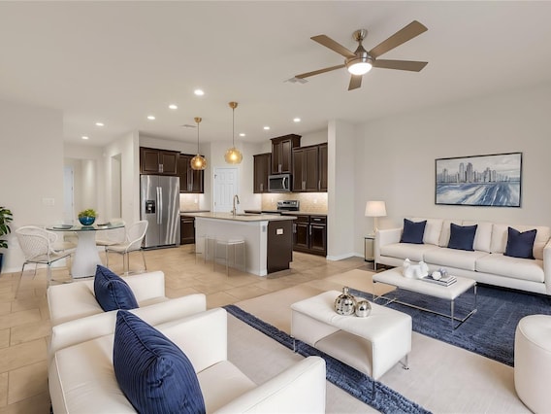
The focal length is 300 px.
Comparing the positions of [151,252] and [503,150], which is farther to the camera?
[151,252]

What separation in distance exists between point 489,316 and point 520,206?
2106 millimetres

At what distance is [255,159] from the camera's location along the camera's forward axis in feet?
28.2

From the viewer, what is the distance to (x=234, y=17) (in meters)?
2.64

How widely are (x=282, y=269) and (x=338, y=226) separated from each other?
1620 mm

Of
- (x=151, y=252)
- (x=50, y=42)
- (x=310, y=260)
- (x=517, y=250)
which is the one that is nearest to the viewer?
(x=50, y=42)

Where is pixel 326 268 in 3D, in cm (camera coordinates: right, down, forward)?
(92, 111, 532)

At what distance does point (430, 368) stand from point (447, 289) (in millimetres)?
946

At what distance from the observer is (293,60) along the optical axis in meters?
3.44

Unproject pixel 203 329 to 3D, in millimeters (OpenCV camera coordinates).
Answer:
(-383, 652, 1583)

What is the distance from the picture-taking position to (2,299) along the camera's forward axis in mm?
3758

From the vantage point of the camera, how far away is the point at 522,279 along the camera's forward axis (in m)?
3.52

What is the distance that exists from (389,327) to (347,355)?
0.37 meters

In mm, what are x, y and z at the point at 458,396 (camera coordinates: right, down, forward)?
(1193, 1229, 1917)

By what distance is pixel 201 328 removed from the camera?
1577 millimetres

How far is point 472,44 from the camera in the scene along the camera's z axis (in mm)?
3052

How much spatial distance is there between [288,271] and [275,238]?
2.05ft

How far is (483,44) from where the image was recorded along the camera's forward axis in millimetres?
3052

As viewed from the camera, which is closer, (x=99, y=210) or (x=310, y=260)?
(x=310, y=260)

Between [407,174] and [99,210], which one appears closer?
[407,174]

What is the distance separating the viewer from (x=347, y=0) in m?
2.42

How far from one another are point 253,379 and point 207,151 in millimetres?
7465

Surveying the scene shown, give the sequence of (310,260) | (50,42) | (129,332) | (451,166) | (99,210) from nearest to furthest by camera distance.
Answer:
1. (129,332)
2. (50,42)
3. (451,166)
4. (310,260)
5. (99,210)
